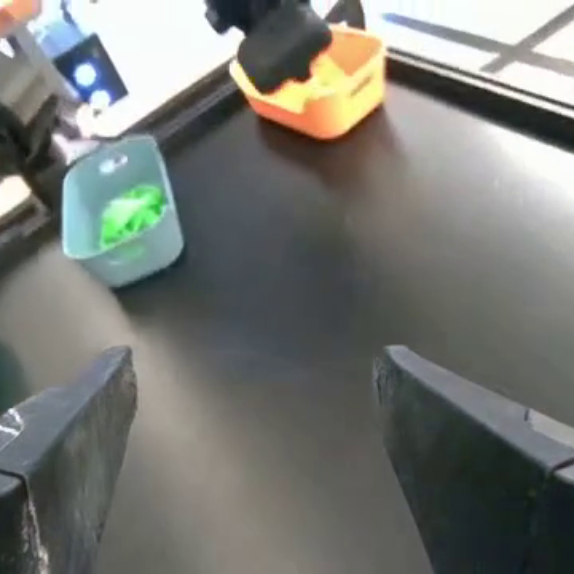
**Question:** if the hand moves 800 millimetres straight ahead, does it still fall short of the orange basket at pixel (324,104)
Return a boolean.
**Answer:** false

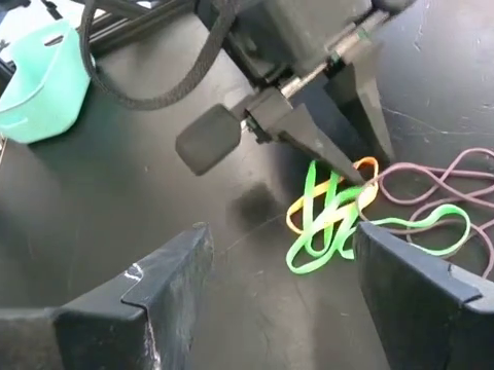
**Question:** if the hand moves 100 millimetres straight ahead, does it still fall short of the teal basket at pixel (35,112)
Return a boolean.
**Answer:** true

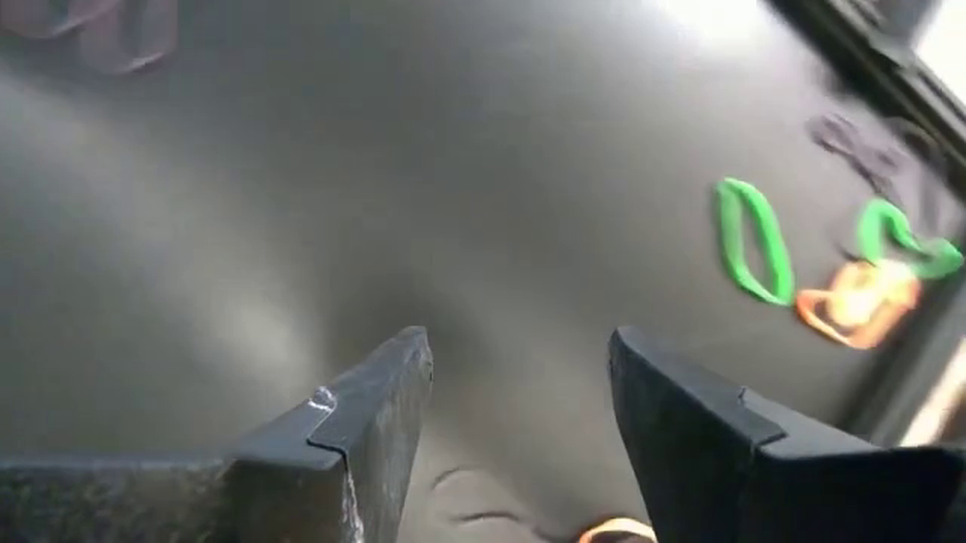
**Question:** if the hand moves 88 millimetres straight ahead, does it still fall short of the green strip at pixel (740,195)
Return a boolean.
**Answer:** true

